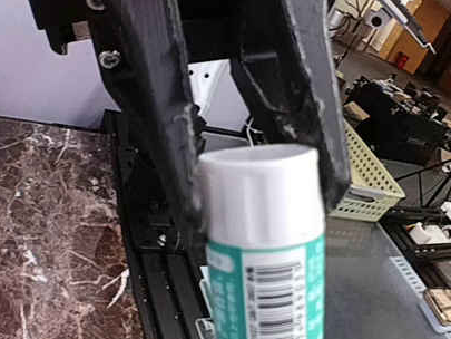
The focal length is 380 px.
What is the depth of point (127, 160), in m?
0.532
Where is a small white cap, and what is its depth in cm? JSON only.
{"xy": [262, 190], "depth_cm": 5.9}
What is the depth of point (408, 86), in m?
4.224
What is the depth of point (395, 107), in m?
3.298
